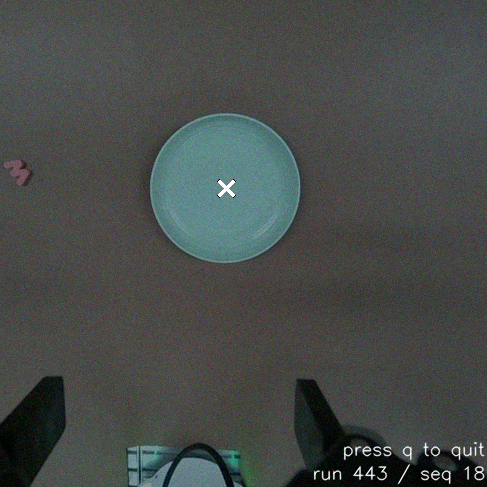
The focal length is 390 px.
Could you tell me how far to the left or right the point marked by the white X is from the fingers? 38 mm right.
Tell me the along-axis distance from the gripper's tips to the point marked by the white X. 387 mm.
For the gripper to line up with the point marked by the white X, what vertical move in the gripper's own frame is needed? 93 mm up.
